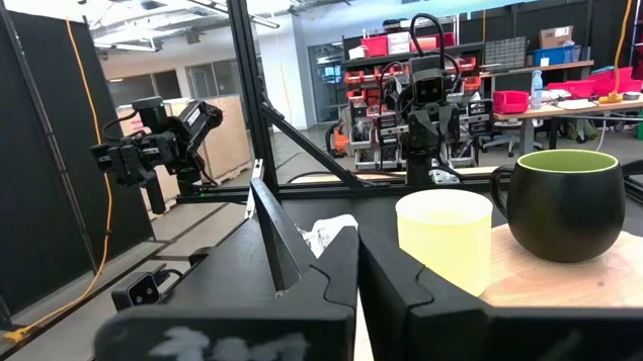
Question: Any idea how far the spot at pixel (x=339, y=218) is from the spot at pixel (x=376, y=283)?
Options: 0.26 m | 0.52 m | 1.02 m
Answer: 0.52 m

Question: From the camera, how far is the spot at pixel (x=157, y=86)?
Options: 2.14 m | 10.28 m | 4.69 m | 0.97 m
Answer: 4.69 m

Question: How far from the camera would you say the spot at pixel (x=339, y=218) is?
Options: 0.59 m | 0.29 m
Answer: 0.59 m

